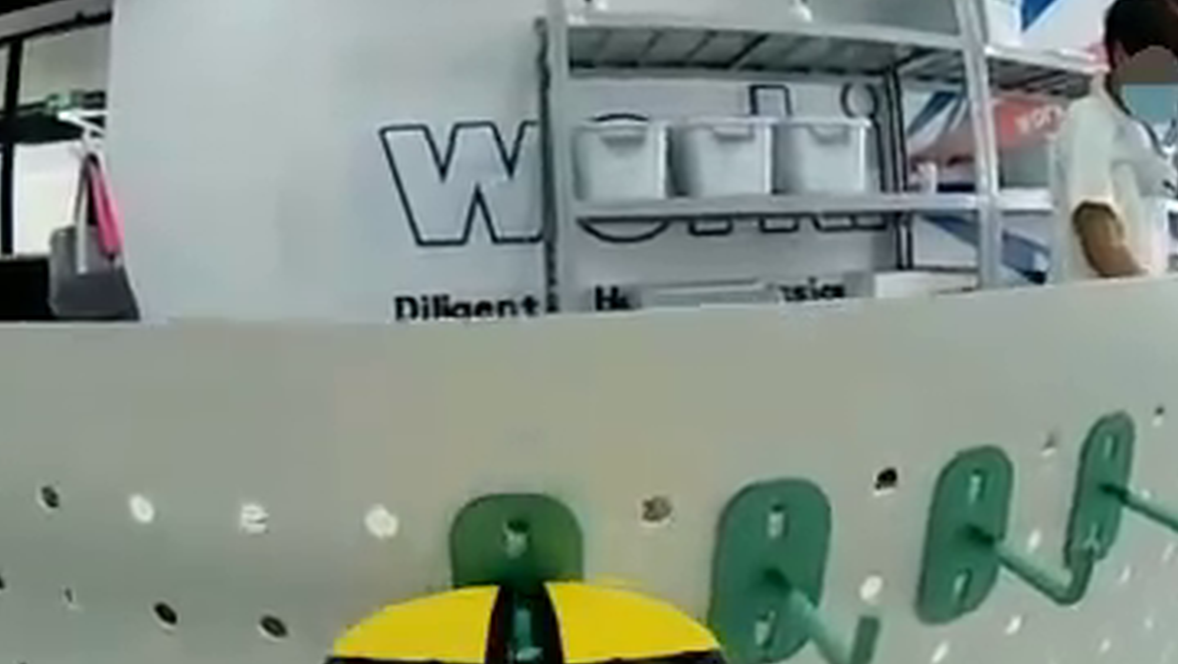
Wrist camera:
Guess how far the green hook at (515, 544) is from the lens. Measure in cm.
12.1 cm.
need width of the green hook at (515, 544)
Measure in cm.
2.5 cm.
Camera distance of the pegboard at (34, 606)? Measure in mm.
122 mm.
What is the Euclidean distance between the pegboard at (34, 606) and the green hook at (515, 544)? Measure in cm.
12.0 cm.
